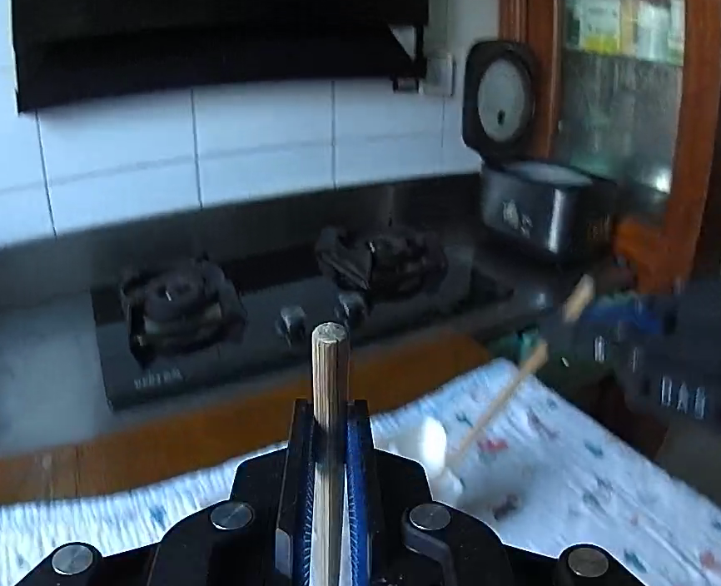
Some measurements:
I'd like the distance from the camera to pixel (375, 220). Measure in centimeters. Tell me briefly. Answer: From the lens, pixel (375, 220) is about 128.9 centimeters away.
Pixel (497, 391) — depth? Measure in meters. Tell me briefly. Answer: Along the camera's viewing axis, pixel (497, 391) is 0.671 meters out.
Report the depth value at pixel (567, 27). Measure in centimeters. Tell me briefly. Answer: Pixel (567, 27) appears at a camera distance of 116.3 centimeters.
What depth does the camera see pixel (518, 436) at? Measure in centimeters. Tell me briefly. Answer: The depth of pixel (518, 436) is 58.8 centimeters.
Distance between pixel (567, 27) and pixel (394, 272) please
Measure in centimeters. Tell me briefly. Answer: Pixel (567, 27) and pixel (394, 272) sit about 84.1 centimeters from each other.
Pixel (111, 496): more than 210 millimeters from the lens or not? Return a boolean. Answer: True
